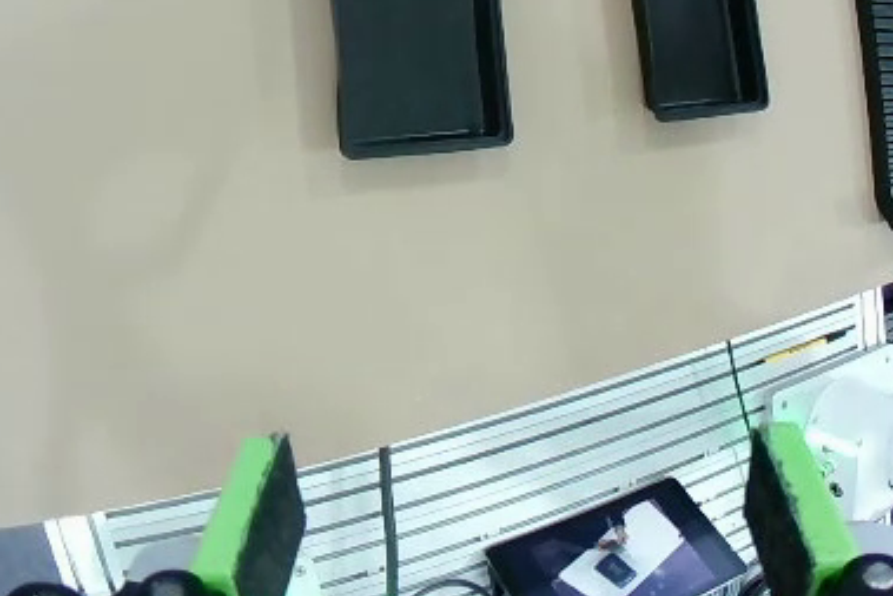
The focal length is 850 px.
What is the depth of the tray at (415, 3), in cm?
67.3
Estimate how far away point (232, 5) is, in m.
0.587
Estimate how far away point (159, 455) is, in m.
0.554
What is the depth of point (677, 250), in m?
0.772
